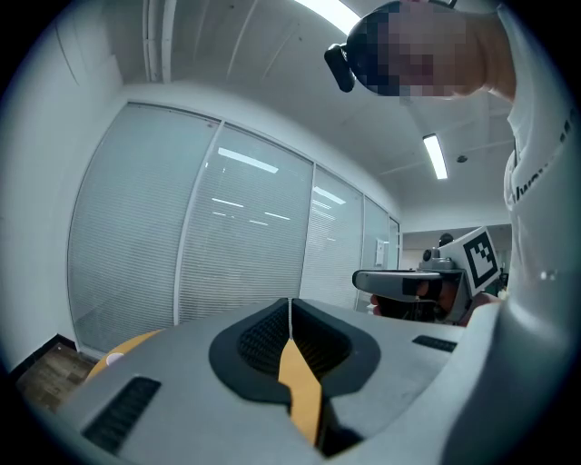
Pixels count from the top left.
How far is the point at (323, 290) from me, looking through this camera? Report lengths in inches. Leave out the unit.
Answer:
58.7
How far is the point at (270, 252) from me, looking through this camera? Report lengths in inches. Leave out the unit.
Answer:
47.3
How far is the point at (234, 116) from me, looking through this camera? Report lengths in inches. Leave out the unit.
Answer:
41.4
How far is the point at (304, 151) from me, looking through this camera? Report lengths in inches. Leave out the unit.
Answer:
58.3
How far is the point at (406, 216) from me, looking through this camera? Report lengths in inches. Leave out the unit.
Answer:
119.8
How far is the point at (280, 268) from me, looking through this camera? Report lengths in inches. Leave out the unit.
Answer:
48.7
